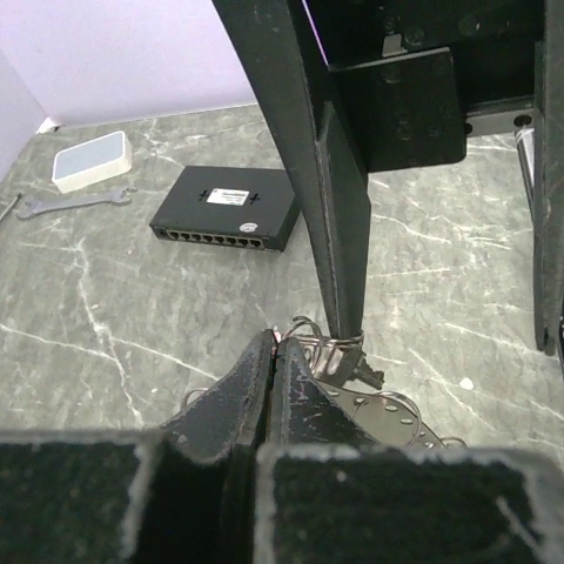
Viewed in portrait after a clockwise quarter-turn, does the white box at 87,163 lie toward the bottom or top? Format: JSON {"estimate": "top"}
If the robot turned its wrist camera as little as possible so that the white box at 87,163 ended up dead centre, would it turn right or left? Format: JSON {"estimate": "left"}
